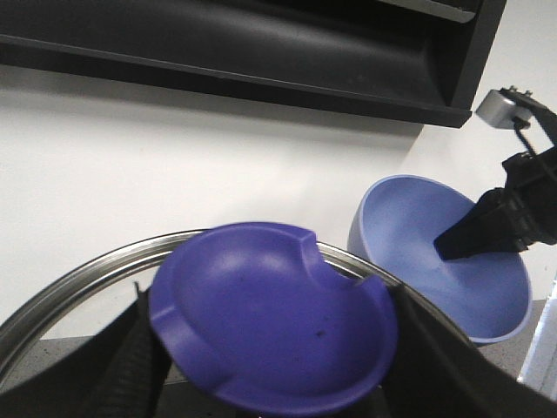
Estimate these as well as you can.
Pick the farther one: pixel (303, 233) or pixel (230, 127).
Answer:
pixel (230, 127)
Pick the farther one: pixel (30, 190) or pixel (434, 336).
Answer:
pixel (30, 190)
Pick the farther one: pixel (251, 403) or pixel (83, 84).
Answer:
pixel (83, 84)
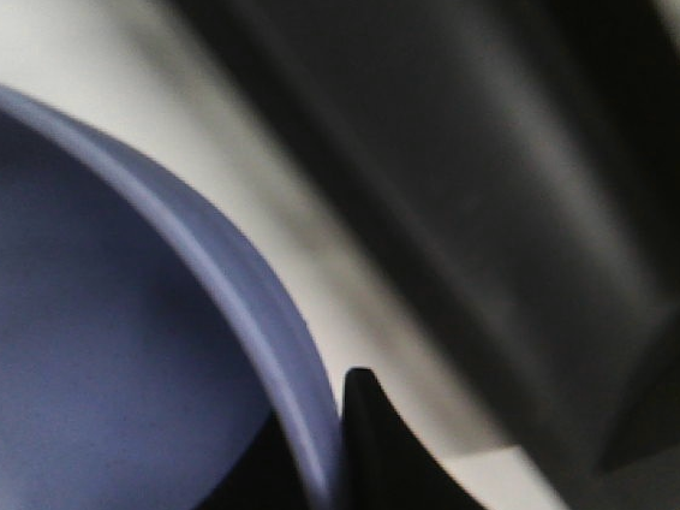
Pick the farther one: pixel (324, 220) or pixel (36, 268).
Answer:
pixel (324, 220)
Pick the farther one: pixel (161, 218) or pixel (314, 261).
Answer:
pixel (314, 261)
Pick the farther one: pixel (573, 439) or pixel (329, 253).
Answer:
pixel (329, 253)
